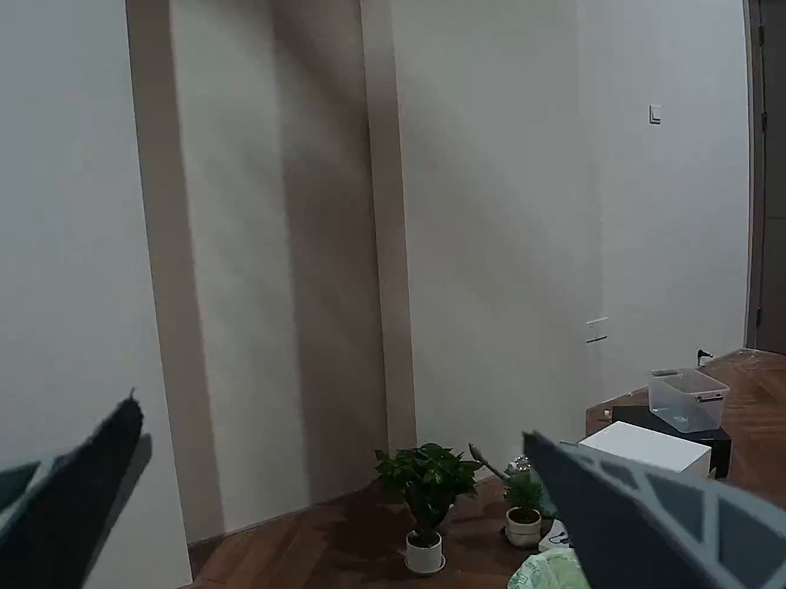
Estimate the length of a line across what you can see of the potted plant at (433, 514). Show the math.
Actual size: about 35.9 cm
Edges: (424, 444), (441, 568)
Size in pixels = sqrt((441 - 424)^2 + (568 - 444)^2) = 125 px
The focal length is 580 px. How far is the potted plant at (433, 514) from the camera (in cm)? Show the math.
Distance from the camera = focal length * actual size / size in pixels = 580 * 35.9 / 125 = 166.6 cm
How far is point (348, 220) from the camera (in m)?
1.936
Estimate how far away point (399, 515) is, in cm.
186.6
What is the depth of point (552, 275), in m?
2.145
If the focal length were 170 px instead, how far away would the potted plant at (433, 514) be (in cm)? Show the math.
Distance from the camera = focal length * actual size / size in pixels = 170 * 35.9 / 125 = 48.8 cm
